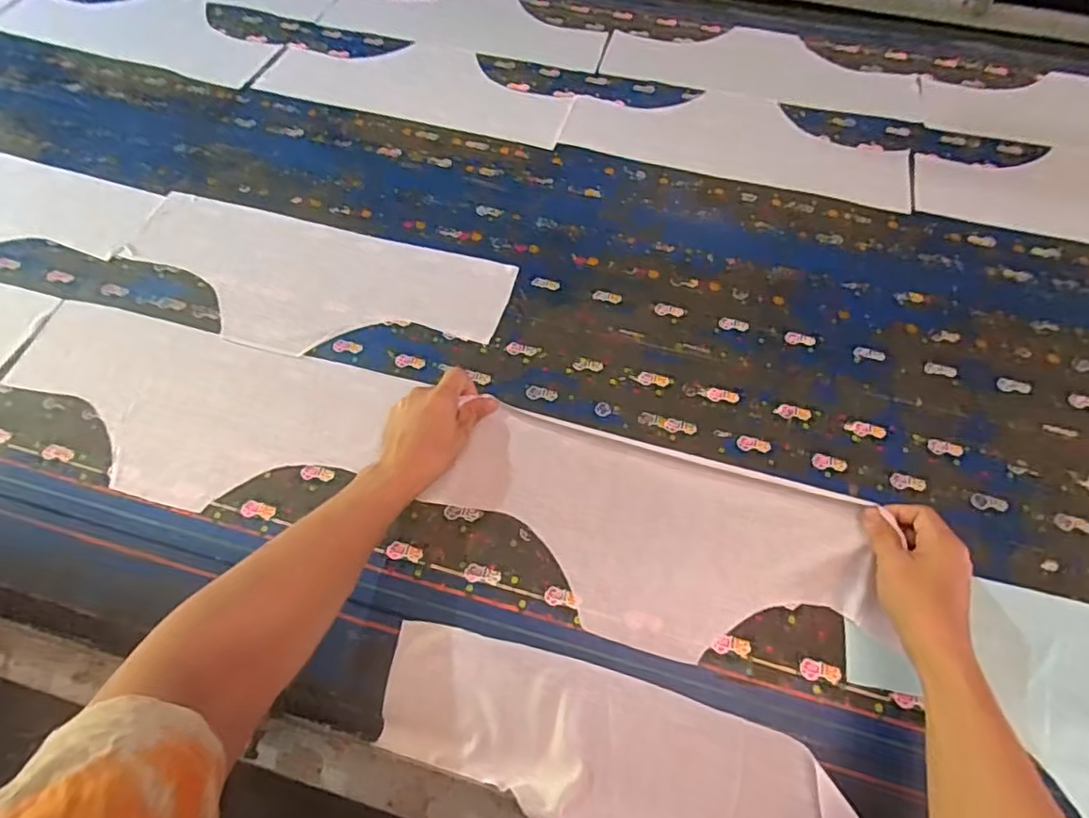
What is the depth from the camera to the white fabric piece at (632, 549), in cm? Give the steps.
Edges: (426, 497), (887, 624)
Real span parallel to the image plane: about 43.9 cm
Span in the image = sqrt((887 - 426)^2 + (624 - 497)^2) = 478 px
Focal length: about 580 px
Depth = focal length * real span / span in the image = 580 * 43.9 / 478 = 53.3 cm
